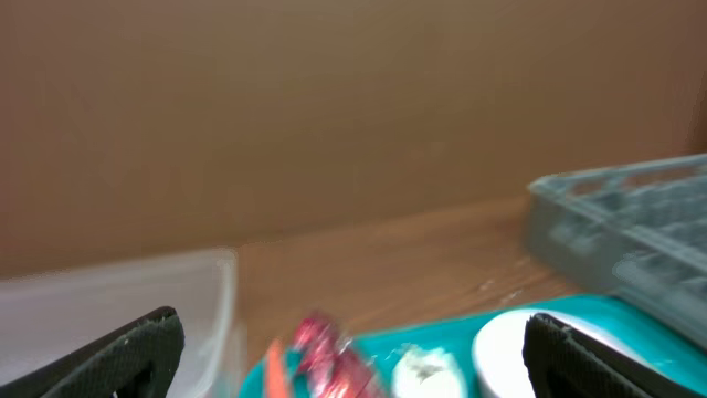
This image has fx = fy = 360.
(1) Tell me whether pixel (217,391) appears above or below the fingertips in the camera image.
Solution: Below.
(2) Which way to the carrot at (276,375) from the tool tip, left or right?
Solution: left
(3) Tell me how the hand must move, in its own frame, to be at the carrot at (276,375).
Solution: Left by 6.9 centimeters / down by 20.9 centimeters / forward by 14.7 centimeters.
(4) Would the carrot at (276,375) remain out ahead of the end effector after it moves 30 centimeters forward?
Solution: No.
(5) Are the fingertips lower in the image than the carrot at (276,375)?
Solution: No.
